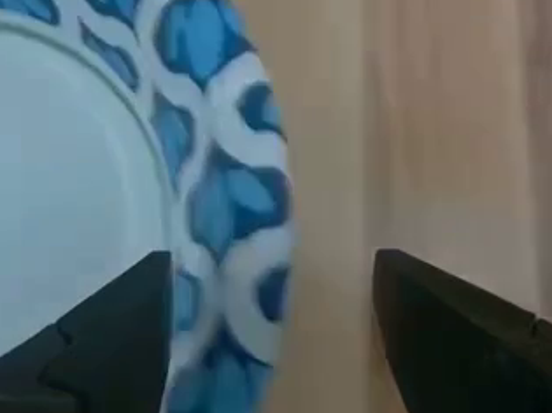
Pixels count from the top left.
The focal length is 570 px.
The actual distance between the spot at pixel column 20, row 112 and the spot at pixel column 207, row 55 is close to 7.0 cm.
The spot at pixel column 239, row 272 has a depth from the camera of 11.0 cm.
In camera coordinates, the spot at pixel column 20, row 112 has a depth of 15.3 cm.
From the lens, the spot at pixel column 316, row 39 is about 16.0 cm away.
